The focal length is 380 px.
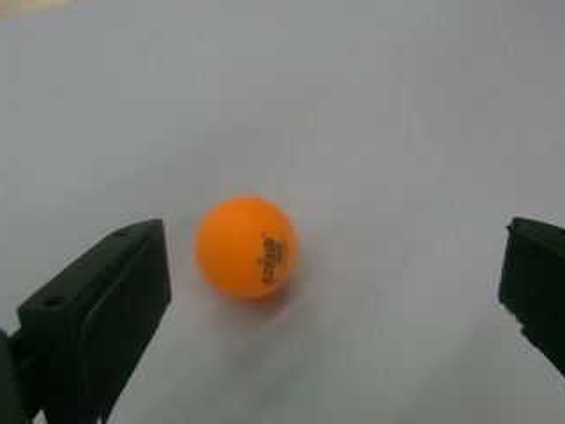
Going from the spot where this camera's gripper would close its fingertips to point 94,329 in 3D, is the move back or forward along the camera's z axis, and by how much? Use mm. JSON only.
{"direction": "back", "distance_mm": 46}

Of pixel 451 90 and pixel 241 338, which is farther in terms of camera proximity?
pixel 451 90

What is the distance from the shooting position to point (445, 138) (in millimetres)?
229

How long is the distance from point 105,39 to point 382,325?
240 millimetres

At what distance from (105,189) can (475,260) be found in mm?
183

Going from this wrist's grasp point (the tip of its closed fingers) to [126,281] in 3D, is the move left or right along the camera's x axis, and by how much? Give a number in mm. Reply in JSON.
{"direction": "left", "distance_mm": 45}

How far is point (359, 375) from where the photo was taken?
150 millimetres

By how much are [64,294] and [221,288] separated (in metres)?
0.08

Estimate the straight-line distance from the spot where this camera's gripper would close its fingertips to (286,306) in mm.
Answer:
61

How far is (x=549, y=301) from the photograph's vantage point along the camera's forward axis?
0.06 m

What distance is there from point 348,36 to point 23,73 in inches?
8.30

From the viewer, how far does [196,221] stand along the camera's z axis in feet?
0.60

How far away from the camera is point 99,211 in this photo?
180 mm

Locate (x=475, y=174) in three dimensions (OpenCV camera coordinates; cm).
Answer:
(11.1, -2.2, 21.6)

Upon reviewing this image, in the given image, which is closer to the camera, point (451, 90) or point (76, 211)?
point (76, 211)

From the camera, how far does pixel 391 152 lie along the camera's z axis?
21.9 cm

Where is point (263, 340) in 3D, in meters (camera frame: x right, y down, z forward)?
(-0.007, 0.052, 0.155)

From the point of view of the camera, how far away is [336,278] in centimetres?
17.2

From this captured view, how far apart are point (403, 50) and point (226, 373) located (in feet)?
0.81

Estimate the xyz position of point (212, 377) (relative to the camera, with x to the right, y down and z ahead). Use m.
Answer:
(-0.026, 0.062, 0.146)

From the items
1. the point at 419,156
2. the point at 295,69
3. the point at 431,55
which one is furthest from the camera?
the point at 431,55

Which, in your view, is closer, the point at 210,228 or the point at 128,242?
the point at 128,242

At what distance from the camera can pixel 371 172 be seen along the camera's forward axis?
209 mm

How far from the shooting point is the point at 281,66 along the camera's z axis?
0.826 ft

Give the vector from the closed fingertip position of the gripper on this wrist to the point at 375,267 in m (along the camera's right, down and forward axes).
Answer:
(0.029, 0.018, 0.064)

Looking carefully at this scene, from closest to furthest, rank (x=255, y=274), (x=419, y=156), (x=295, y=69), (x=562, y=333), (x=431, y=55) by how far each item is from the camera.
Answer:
(x=562, y=333), (x=255, y=274), (x=419, y=156), (x=295, y=69), (x=431, y=55)

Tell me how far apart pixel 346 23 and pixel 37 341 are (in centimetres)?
29.1
